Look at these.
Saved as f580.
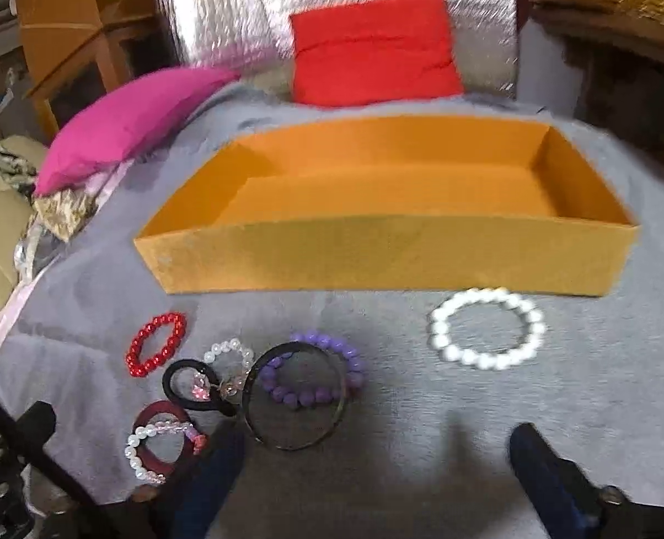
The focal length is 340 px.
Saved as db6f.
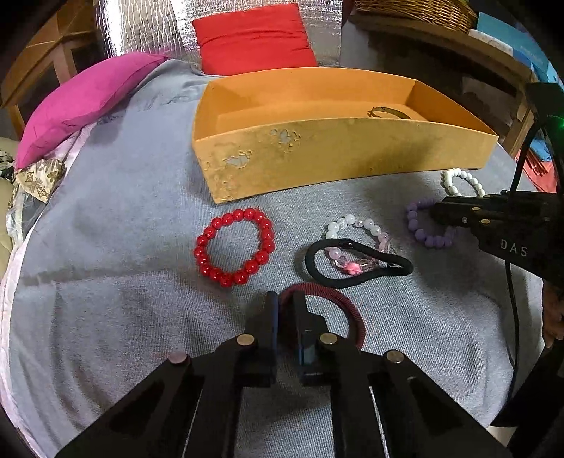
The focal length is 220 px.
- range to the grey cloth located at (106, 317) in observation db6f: 0.12 metres
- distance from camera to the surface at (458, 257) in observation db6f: 0.13 metres
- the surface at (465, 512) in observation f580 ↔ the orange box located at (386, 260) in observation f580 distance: 0.15 metres
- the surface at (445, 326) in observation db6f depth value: 0.11 metres
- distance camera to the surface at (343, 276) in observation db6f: 0.13 metres
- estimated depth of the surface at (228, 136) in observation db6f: 0.13 metres
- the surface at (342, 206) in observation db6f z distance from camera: 0.16 metres
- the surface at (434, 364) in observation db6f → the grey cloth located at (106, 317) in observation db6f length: 0.23 metres
